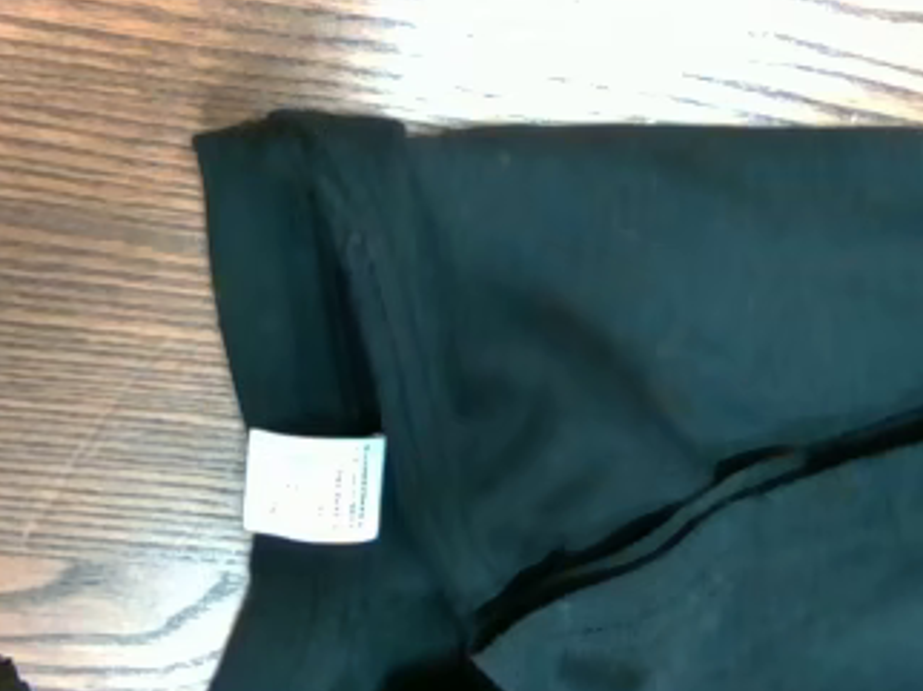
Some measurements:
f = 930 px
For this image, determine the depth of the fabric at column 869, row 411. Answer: 250 mm
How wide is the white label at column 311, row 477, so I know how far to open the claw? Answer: 32 mm
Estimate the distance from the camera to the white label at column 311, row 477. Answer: 222 mm
